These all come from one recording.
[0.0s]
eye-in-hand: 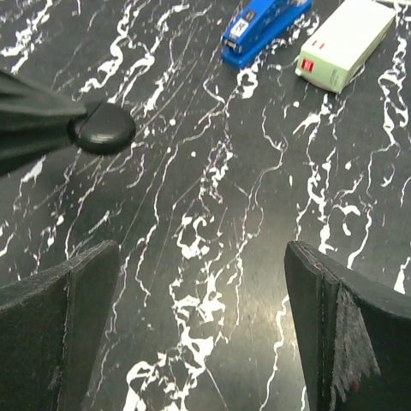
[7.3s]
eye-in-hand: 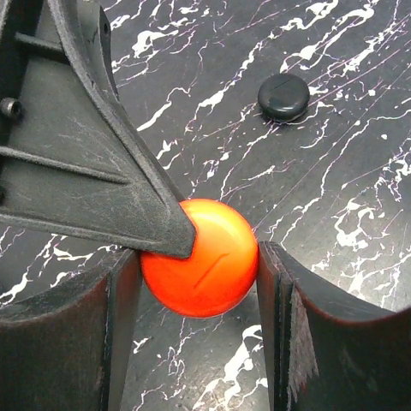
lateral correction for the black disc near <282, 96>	Right
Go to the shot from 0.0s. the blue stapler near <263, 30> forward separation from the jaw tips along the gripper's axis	0.331 metres
